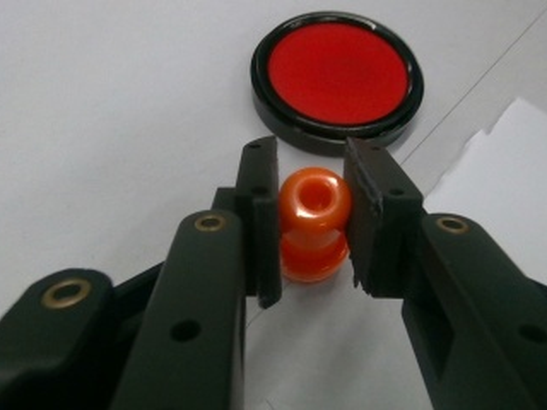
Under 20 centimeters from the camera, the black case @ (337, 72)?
yes
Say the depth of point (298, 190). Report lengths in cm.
About 9.8 centimeters from the camera.
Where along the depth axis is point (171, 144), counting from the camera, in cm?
Looks like 14.1 centimeters.
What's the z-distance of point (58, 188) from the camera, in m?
Roughly 0.131 meters from the viewpoint.
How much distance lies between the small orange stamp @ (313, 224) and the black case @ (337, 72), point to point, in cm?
About 7.7 centimeters, straight-line.
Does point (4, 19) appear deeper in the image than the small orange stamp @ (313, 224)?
yes
